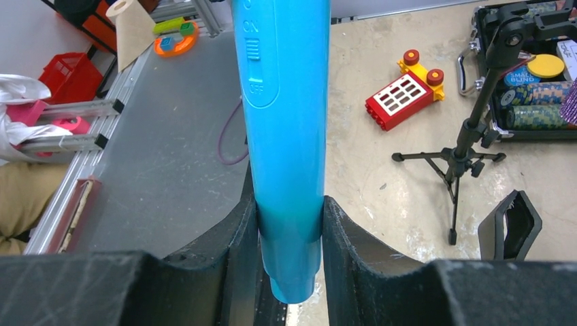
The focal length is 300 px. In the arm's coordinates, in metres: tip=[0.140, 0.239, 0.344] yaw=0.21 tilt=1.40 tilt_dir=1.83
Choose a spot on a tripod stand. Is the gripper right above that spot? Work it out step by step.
Tripod stand: pixel (550, 25)
Spot straight below the gripper: (290, 219)
Gap right in the image ≈ 0.187 m
Gap up in the image ≈ 0.144 m
Image right, in the arm's axes = (cos(yaw), sin(yaw)) = (cos(0.21), sin(0.21)) = (0.978, 0.208)
Image up, in the arm's axes = (-sin(yaw), cos(yaw)) = (-0.208, 0.978)
Move = gap right × image right + gap up × image up = 0.187 × (0.978, 0.208) + 0.144 × (-0.208, 0.978) = (0.153, 0.180) m
Target = tip + move = (0.140, 0.239) + (0.153, 0.180) = (0.293, 0.419) m
Distance to move = √(0.153² + 0.180²) = 0.236 m
Lined up (within 0.02 m)? 0.236 ≥ 0.02, so no
